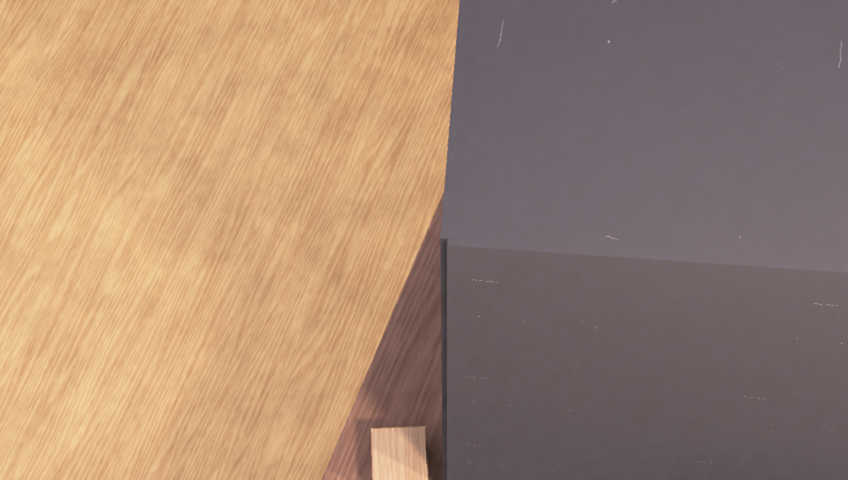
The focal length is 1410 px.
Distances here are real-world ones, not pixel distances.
**Question:** Determine the distance from the spot at (579, 475) to the spot at (402, 445). Roughly is fine.
**Answer:** Estimated: 0.2 meters.

**Question:** Please report the distance between the lens and the spot at (660, 455). Roughly is fine.
**Answer:** Roughly 1.1 meters from the viewpoint.

**Question:** Pick the farther one: the spot at (50, 93) or the spot at (797, 267).
**Answer:** The spot at (50, 93) is more distant.

**Question:** The spot at (45, 255) vs the spot at (402, 445), which is nearer the lens?
**Answer:** Looks like the spot at (402, 445).

**Question:** What's the distance between the spot at (797, 267) and the spot at (45, 255)? Roughly is fine.
**Answer:** Around 1.6 meters, point to point.

**Question:** What's the distance to the spot at (579, 475) from the camera position? Roughly is fine.
**Answer:** 1.1 meters.

